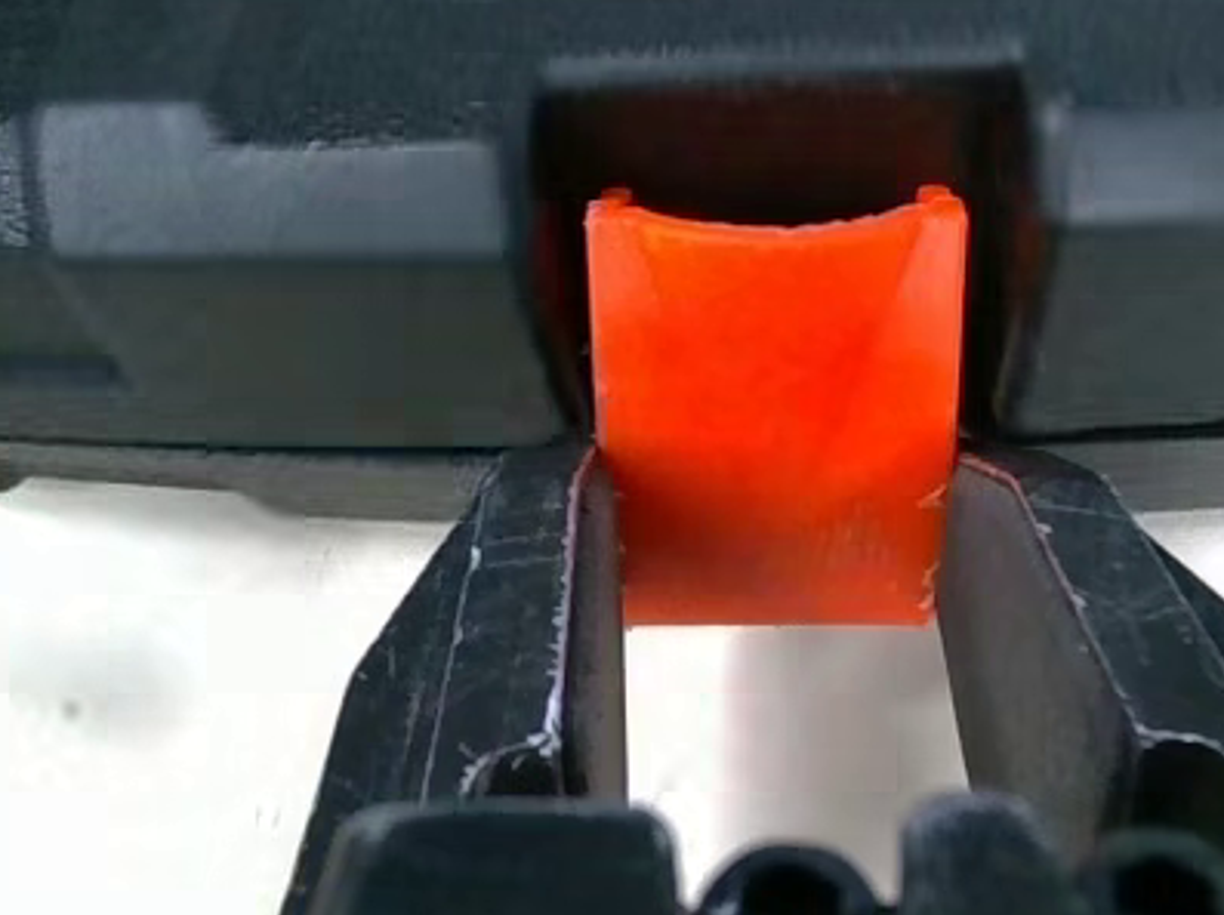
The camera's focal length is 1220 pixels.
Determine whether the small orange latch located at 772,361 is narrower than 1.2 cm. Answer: No.
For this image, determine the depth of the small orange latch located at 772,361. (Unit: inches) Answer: About 3.8 in.
